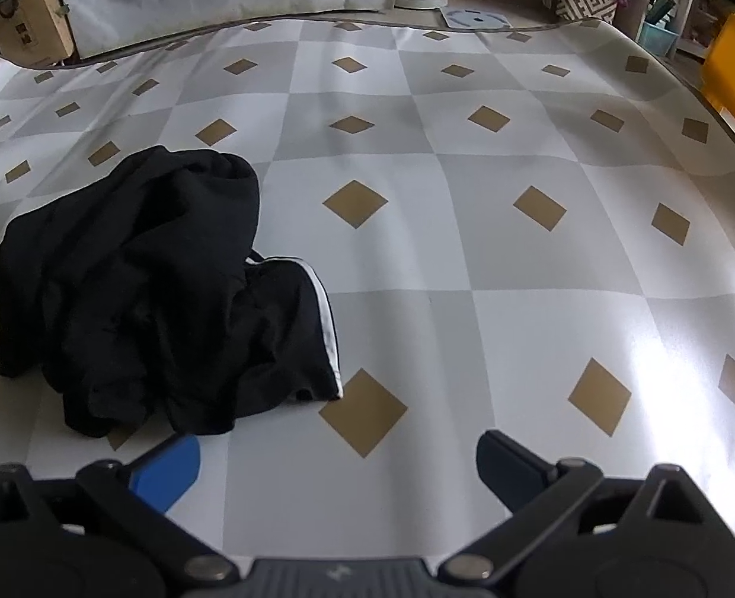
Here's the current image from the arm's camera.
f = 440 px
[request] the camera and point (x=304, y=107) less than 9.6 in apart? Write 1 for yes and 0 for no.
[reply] 0
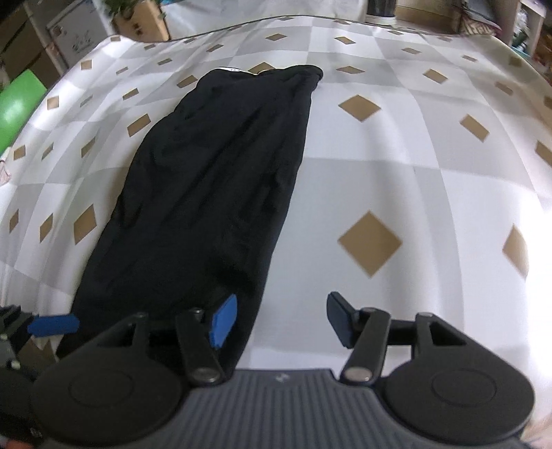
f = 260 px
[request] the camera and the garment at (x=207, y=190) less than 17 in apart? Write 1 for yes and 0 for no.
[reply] 1
